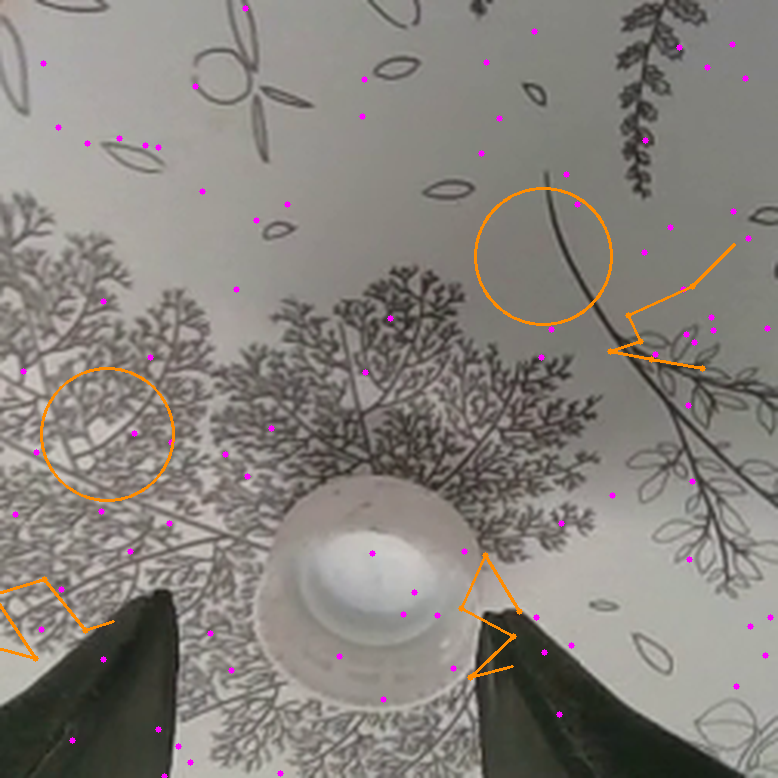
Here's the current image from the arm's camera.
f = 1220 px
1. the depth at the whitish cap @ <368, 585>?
16.2 cm
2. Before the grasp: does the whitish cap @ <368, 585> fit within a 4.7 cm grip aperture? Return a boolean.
true
